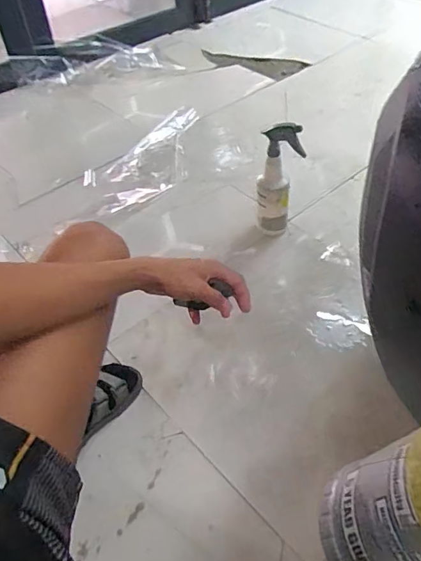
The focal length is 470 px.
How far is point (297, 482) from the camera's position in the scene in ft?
2.756

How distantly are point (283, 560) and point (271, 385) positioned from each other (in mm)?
333

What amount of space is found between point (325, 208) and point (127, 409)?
34.23 inches

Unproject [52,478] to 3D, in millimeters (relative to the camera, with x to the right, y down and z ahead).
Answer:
(-171, 215, 525)

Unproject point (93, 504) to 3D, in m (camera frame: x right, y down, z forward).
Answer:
(-0.207, 0.397, 0.854)

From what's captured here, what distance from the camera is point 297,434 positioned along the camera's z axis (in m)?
0.914

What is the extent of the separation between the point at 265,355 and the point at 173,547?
422 millimetres

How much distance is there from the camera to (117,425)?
3.164ft

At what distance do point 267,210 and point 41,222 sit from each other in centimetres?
82.8

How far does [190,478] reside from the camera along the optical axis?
875mm

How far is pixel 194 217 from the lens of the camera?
156.8 cm

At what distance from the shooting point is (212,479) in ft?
2.853

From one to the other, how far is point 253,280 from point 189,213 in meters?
0.471

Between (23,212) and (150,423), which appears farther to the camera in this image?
(23,212)

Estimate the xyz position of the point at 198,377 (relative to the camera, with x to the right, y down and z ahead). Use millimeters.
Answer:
(-25, 211, 1039)

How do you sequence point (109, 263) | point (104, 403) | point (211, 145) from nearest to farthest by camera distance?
point (109, 263)
point (104, 403)
point (211, 145)

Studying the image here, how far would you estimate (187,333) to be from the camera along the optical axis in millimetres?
1139

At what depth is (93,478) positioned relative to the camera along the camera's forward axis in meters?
0.890

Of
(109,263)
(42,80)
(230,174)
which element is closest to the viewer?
(109,263)

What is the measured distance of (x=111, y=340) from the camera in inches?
45.43

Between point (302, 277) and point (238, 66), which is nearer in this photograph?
point (302, 277)

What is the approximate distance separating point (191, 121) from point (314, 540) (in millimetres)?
1470
